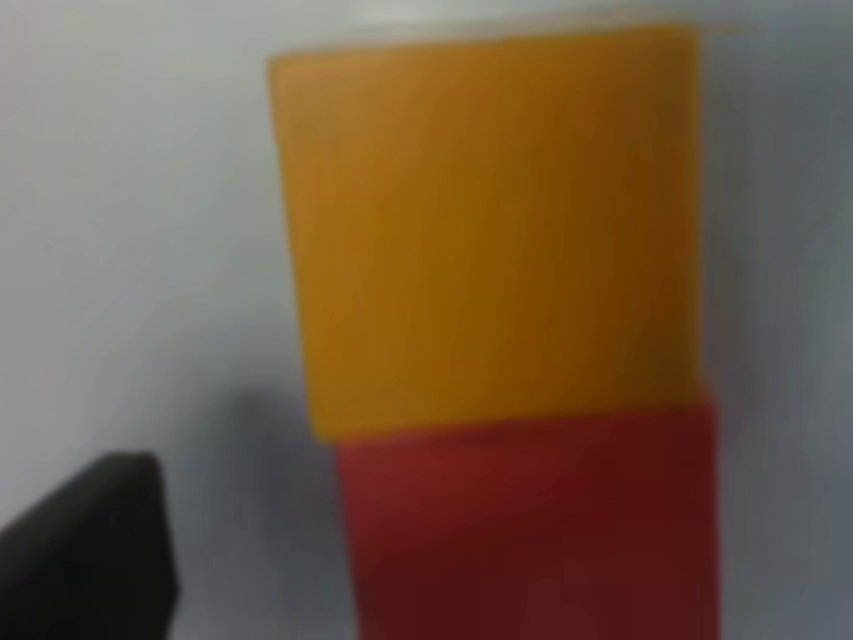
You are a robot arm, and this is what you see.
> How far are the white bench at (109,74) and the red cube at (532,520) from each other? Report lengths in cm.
8 centimetres
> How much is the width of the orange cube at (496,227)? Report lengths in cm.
4 centimetres
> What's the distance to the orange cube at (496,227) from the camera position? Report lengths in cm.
11 centimetres
